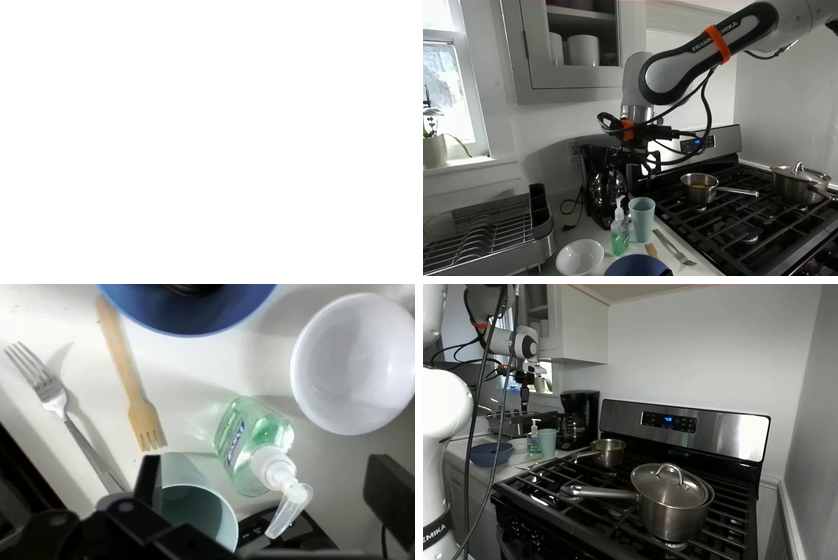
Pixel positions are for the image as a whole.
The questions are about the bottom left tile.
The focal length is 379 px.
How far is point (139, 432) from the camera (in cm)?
39.1
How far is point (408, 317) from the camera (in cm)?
36.6
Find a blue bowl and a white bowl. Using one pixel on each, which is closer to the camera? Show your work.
Blue bowl: at (190, 314), depth ~ 34.4 cm
White bowl: at (357, 364), depth ~ 40.1 cm
Comparison: 34.4 < 40.1
Closer to the camera: blue bowl
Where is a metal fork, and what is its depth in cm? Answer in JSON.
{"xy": [53, 398], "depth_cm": 37.2}
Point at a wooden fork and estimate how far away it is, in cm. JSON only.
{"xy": [129, 375], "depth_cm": 37.8}
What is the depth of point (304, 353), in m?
0.371
